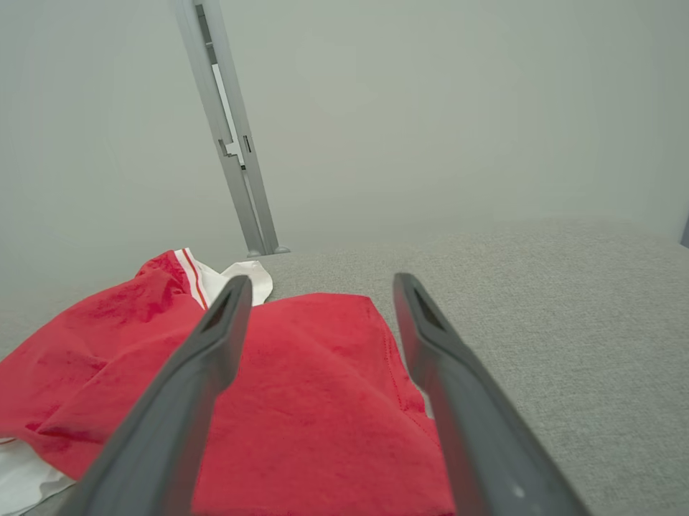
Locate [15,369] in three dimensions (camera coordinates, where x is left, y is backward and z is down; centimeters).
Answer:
(25.3, -24.6, 8.7)

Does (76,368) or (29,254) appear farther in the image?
(29,254)

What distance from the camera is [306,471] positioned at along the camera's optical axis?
19.8 cm

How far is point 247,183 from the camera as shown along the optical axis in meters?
0.763

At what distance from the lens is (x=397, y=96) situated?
2.242 feet

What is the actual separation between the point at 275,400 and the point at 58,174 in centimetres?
84.0

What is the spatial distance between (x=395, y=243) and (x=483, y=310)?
0.177 meters

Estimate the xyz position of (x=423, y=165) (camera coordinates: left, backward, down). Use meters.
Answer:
(-0.160, -0.743, -0.190)

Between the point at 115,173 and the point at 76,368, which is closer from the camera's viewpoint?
the point at 76,368

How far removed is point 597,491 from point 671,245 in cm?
32.5

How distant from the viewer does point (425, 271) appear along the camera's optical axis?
0.396m

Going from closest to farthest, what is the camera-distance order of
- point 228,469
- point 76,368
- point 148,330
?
point 228,469, point 76,368, point 148,330

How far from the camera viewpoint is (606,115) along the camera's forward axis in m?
0.707

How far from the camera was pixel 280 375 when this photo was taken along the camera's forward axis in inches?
8.90

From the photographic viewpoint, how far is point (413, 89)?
678mm

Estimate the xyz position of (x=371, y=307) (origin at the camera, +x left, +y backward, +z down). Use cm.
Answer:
(-2.2, -29.6, 4.0)

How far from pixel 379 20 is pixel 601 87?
0.429 meters

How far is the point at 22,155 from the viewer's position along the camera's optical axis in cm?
71.3

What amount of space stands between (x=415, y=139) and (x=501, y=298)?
0.470 m

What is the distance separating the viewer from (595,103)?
0.697 m

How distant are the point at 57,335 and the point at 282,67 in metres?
0.593

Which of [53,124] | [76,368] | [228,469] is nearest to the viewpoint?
[228,469]

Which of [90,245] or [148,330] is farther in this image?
[90,245]
